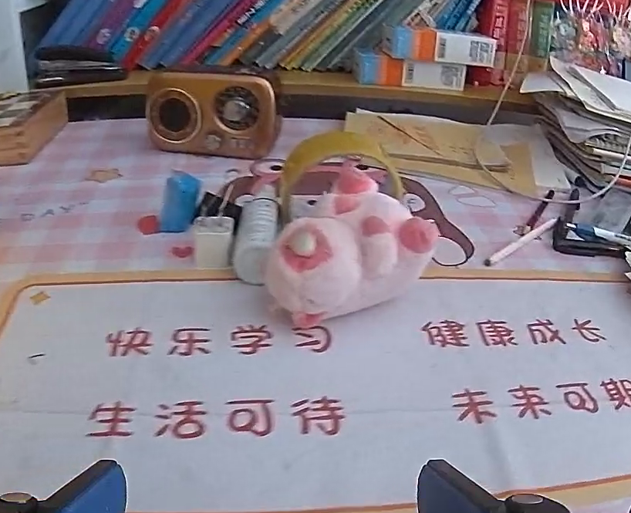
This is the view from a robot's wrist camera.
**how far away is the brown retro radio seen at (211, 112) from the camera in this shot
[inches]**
approximately 21.5 inches

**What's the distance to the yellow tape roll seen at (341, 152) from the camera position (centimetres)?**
approximately 39.5 centimetres

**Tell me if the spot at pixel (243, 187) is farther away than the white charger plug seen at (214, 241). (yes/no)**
yes

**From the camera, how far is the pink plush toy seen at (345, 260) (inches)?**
approximately 12.7 inches

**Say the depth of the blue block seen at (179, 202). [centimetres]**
approximately 42.9 centimetres

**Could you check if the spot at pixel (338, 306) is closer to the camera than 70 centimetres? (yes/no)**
yes

